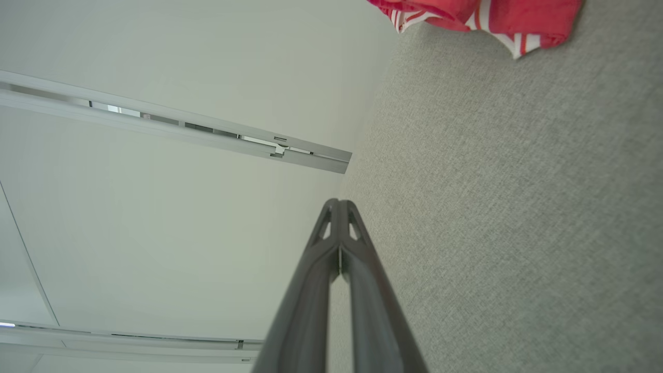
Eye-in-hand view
range to the spot at [513, 267]: 0.136m
range to the spot at [575, 32]: 0.124m
range to the spot at [549, 102]: 0.131m
range to the spot at [588, 97]: 0.115m
range to the spot at [445, 276]: 0.178m
range to the spot at [422, 39]: 0.269m
the spot at [107, 73] depth: 0.548m
